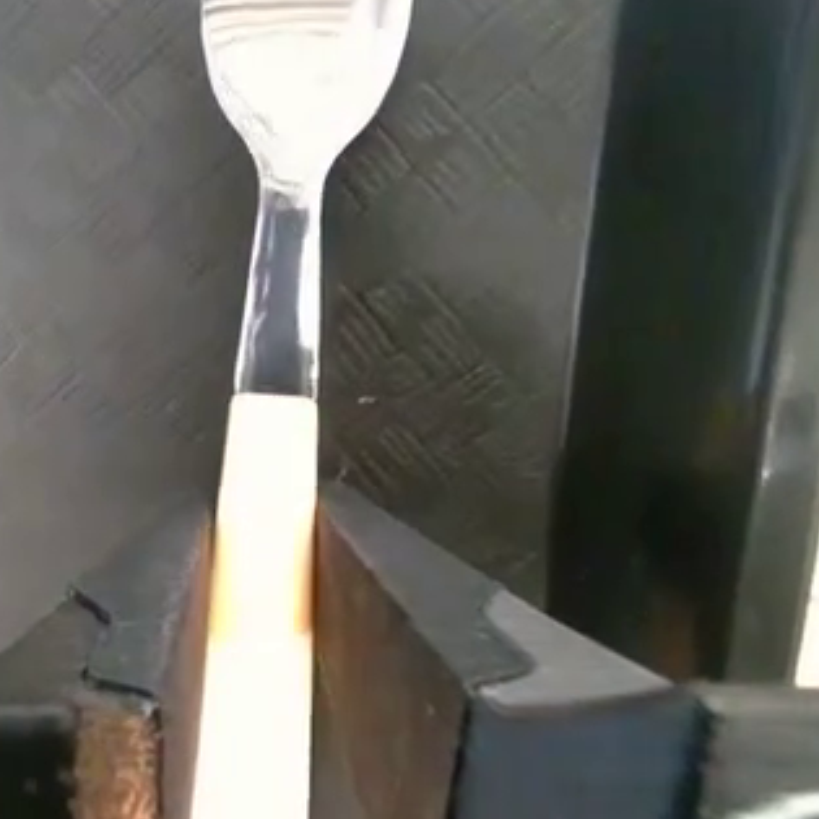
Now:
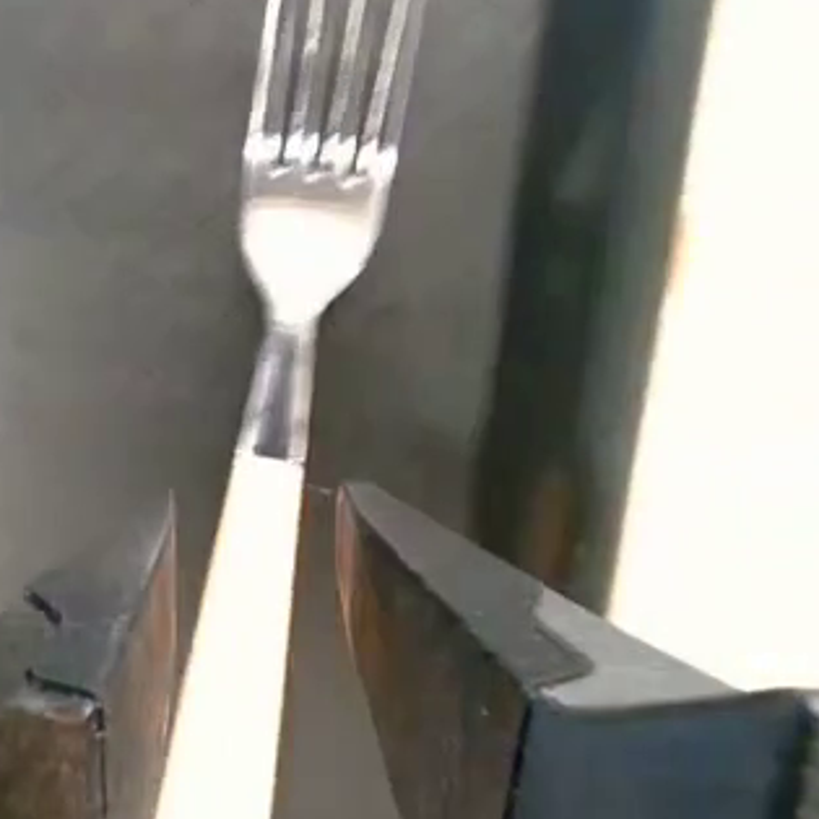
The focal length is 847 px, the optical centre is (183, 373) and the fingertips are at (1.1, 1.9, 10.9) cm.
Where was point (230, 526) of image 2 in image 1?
[231, 488]
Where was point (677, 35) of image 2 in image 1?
out of view
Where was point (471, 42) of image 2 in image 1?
out of view
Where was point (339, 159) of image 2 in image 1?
out of view
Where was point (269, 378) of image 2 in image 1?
[265, 272]
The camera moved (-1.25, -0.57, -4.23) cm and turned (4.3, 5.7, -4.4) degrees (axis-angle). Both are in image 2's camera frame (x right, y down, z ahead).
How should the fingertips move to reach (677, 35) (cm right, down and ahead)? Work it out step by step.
In image 1: out of view, so can't triangulate
Depth: about 12.7 cm
Right of the camera = (x - centre x) * depth / focal length = (677 - 183) * 12.7 / 847 = 7.4 cm
Down from the camera = (y - centre y) * depth / focal length = (35 - 373) * 12.7 / 847 = -5.1 cm
Offset = (right, down, depth) - fingertips = (7.4, -5.1, 12.7) - (1.1, 1.9, 10.9) = (6.3, -7.0, 1.8) cm
Between the fingers? no
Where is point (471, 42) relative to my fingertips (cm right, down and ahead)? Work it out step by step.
In image 1: out of view, so can't triangulate
Depth: about 14.8 cm
Right of the camera = (x - centre x) * depth / focal length = (471 - 183) * 14.8 / 847 = 5.0 cm
Down from the camera = (y - centre y) * depth / focal length = (42 - 373) * 14.8 / 847 = -5.8 cm
Offset = (right, down, depth) - fingertips = (5.0, -5.8, 14.8) - (1.1, 1.9, 10.9) = (3.9, -7.7, 3.9) cm
Between the fingers? no
